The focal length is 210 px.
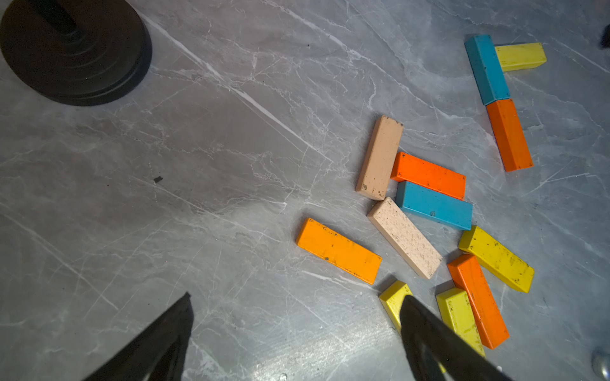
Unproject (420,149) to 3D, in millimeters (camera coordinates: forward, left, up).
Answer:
(263, -150, 44)

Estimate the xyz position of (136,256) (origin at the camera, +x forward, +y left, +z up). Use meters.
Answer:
(0.189, 0.144, -0.057)

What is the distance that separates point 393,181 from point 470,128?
0.453 feet

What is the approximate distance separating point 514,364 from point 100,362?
42.0 centimetres

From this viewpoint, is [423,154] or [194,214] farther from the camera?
[423,154]

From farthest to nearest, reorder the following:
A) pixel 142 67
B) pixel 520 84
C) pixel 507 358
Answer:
1. pixel 520 84
2. pixel 507 358
3. pixel 142 67

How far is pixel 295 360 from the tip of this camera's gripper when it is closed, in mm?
147

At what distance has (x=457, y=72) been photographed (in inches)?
11.51

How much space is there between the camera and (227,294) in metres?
0.198

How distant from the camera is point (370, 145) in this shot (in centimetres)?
24.1

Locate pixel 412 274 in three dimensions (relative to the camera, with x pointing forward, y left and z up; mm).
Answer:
(237, -126, -90)

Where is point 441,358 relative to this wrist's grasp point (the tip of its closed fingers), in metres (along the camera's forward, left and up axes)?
(-0.024, -0.048, -0.003)

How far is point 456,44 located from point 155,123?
396 millimetres

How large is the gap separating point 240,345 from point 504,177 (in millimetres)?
367

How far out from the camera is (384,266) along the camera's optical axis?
0.760 ft

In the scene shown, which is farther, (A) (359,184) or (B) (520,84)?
(B) (520,84)

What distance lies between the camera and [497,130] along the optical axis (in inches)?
11.15

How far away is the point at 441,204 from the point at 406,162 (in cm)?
6.0

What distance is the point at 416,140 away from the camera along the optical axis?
10.37 inches

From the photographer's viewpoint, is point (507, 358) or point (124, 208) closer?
point (124, 208)

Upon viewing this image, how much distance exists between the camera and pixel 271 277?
20.8 centimetres

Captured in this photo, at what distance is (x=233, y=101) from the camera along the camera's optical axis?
22.7 cm

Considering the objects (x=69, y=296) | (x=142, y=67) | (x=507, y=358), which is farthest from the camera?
(x=507, y=358)

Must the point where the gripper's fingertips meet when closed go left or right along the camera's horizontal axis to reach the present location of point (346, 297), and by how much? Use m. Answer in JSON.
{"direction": "right", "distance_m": 0.049}

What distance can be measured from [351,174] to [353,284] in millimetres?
110

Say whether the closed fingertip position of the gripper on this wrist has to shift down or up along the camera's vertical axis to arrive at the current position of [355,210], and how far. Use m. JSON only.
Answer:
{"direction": "up", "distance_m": 0.027}

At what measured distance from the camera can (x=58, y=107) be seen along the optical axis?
0.195 m
